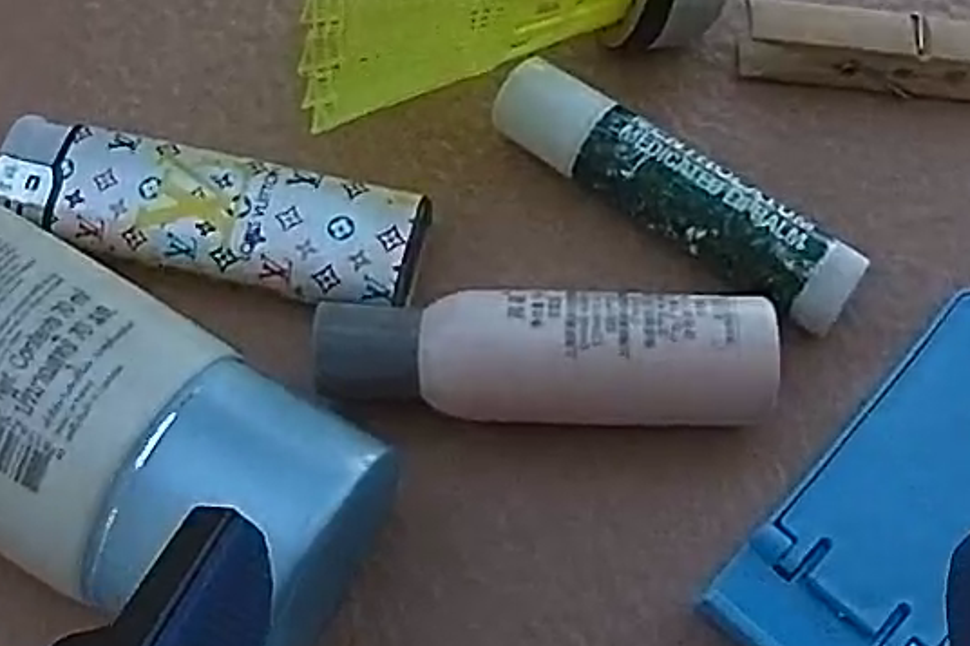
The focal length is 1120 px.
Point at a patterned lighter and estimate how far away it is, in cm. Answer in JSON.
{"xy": [216, 214], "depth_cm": 18.0}
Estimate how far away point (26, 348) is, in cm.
14.7
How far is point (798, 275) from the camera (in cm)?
18.1
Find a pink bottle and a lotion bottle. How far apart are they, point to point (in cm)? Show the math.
Pink bottle: at (587, 359), depth ≈ 16.5 cm
Lotion bottle: at (8, 368), depth ≈ 14.5 cm
Difference across the image ≈ 8.4 cm
Depth difference = 16.5 − 14.5 = 2.0 cm
Straight-line distance = √(difference across the image² + depth difference²) = √(8.4² + 2.0²) = 8.6 cm
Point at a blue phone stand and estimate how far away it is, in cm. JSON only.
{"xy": [912, 513], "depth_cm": 17.2}
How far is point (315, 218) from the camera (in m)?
0.182
